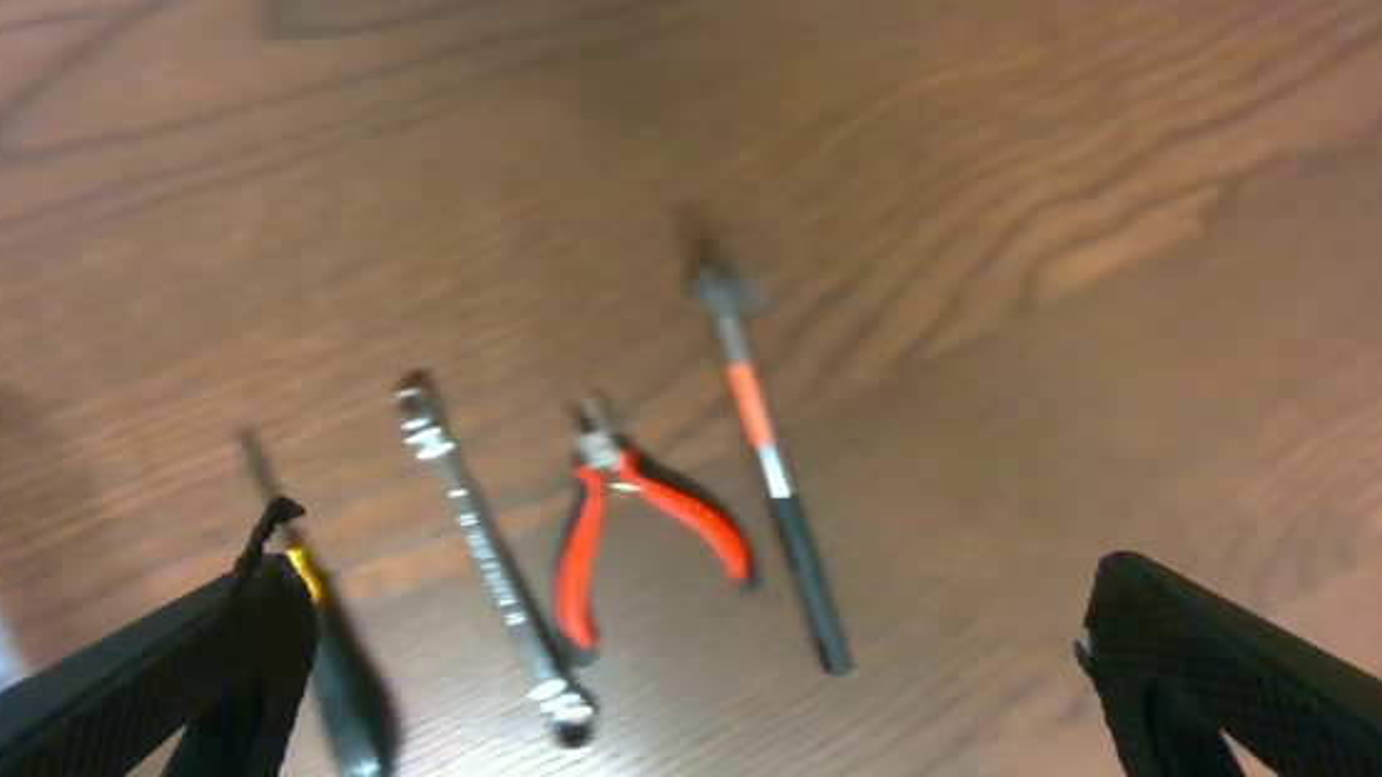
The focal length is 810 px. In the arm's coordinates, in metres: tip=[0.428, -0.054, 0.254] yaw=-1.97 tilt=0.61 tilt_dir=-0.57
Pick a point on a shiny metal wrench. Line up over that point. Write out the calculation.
Shiny metal wrench: pixel (564, 701)
Going straight down, the gripper lands at: (620, 509)
Error right in the picture ≈ -0.021 m
Error up in the picture ≈ -0.079 m
Picture right, in the arm's axes = (cos(yaw), sin(yaw)) = (cos(-1.97), sin(-1.97)) = (-0.389, -0.921)
Picture up, in the arm's axes = (-sin(yaw), cos(yaw)) = (0.921, -0.389)
Move = error right · picture right + error up · picture up = -0.021 · (-0.389, -0.921) + (-0.079) · (0.921, -0.389) = (-0.065, 0.050) m
Target = tip + move = (0.428, -0.054) + (-0.065, 0.050) = (0.363, -0.004) m
Distance to move = √((-0.065)² + 0.050²) = 0.082 m
Lined up before moving (within 0.02 m)? 0.082 ≥ 0.02, so no
